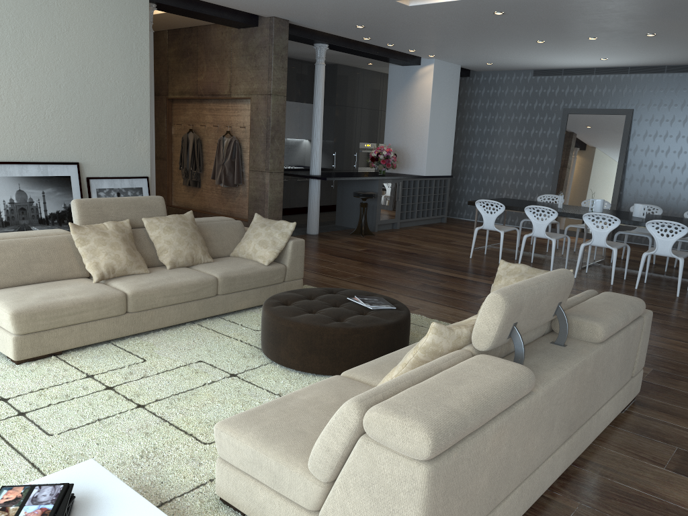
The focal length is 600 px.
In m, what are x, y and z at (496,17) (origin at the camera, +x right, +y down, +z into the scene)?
(1.78, -2.80, 6.95)

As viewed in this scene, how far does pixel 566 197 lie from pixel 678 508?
9018 mm

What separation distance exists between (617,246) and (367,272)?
300 cm

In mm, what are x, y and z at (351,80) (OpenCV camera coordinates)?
(146, -3660, 12319)

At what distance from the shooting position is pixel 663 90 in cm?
988

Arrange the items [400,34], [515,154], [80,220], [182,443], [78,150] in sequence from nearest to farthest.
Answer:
[182,443]
[80,220]
[78,150]
[400,34]
[515,154]

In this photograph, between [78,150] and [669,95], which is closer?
[78,150]

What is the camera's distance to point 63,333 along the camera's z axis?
12.8ft

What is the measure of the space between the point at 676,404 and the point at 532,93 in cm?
872

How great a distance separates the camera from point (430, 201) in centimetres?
1137

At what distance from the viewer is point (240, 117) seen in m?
8.37

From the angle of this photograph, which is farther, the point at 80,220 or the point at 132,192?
the point at 132,192

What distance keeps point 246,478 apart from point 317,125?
7.45 metres

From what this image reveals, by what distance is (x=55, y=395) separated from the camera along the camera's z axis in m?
3.31

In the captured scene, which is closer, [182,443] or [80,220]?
[182,443]

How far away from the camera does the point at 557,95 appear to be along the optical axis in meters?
11.0

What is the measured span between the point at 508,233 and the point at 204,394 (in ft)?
27.6

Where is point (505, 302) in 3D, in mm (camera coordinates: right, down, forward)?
(639, 174, 2356)

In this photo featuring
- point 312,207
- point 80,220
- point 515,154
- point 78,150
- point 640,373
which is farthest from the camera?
point 515,154

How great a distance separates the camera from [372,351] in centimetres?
380

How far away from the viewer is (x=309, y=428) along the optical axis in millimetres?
2331

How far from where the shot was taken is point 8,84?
5.39 meters

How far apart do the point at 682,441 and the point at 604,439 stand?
0.44m
